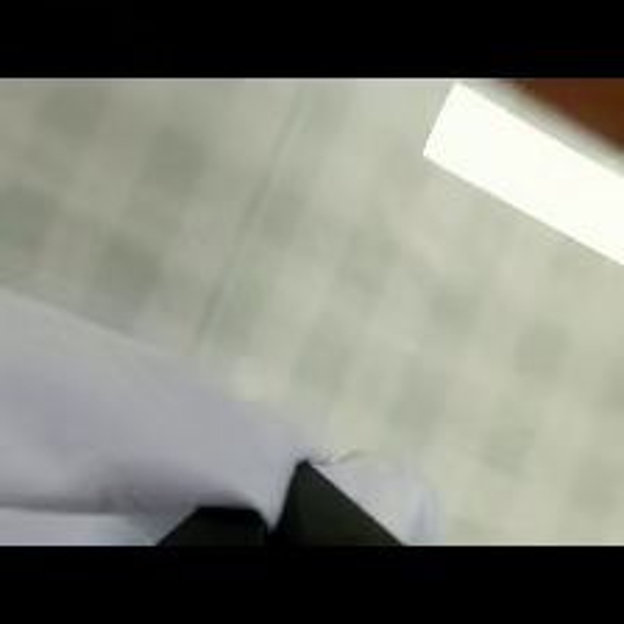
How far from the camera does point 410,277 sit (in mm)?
493

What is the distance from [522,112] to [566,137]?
0.04m

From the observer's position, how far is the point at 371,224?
489mm

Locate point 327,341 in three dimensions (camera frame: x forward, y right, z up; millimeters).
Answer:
(480, 42, 4)

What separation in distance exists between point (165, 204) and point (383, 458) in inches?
9.71

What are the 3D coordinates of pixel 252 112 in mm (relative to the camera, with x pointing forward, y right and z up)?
(471, -14, 173)

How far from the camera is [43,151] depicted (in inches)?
17.91

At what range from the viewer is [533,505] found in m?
0.49

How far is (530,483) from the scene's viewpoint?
49.5cm

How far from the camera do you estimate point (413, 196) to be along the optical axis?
0.49 metres

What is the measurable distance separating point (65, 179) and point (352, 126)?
21.5 centimetres

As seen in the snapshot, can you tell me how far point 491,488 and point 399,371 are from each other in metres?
0.11

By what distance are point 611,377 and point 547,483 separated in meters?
0.10

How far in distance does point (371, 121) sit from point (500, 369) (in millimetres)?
216

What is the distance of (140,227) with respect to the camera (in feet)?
1.51

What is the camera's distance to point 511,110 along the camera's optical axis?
1.674 ft

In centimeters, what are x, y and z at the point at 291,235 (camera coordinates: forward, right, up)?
(47.9, 1.5, 8.4)

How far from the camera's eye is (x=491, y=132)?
0.50 metres
